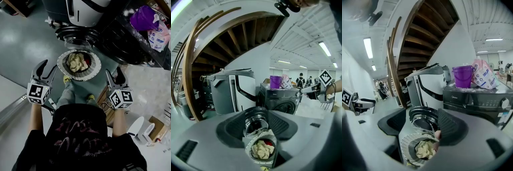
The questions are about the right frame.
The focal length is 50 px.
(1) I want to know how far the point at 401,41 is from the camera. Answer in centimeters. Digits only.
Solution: 72.6
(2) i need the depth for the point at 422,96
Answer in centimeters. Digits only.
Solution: 75.2
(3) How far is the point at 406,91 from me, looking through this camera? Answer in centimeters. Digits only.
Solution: 180.1
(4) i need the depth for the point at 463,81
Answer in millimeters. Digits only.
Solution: 350
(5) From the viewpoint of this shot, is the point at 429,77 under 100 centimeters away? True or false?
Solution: True.
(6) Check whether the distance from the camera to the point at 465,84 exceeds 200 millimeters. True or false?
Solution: True.
